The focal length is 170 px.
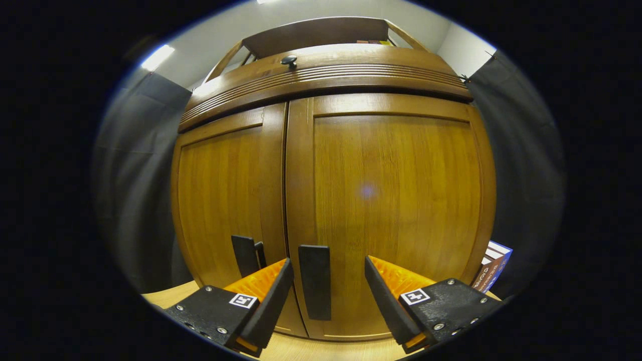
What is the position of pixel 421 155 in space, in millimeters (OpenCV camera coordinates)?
(111, -37, 153)

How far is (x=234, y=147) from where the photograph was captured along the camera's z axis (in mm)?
201

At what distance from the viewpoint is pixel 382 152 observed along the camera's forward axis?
162 mm

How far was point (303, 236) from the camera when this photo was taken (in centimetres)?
17.6

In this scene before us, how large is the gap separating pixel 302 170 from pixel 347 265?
0.453 feet

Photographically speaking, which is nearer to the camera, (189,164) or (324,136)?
(324,136)

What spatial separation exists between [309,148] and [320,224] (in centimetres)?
9.8

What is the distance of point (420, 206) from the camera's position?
0.152 m

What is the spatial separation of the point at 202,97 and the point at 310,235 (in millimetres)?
374

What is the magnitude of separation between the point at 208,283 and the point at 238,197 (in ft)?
0.842

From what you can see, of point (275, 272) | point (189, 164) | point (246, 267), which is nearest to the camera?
point (275, 272)

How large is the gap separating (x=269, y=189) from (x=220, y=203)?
92 millimetres

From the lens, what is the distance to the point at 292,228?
17.9 cm

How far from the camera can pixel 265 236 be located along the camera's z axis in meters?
0.187

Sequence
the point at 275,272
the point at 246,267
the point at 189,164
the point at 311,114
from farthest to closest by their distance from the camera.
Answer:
the point at 189,164 → the point at 311,114 → the point at 246,267 → the point at 275,272

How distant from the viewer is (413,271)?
14.9 cm

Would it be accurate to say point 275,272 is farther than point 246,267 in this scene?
No

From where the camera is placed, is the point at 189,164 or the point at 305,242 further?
the point at 189,164

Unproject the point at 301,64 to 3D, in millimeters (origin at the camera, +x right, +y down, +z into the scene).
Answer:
(-34, -214, 185)

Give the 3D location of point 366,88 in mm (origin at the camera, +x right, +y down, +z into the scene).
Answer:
(57, -142, 169)

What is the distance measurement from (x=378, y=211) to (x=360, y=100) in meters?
0.150

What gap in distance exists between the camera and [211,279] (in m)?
0.209

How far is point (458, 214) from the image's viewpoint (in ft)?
0.460
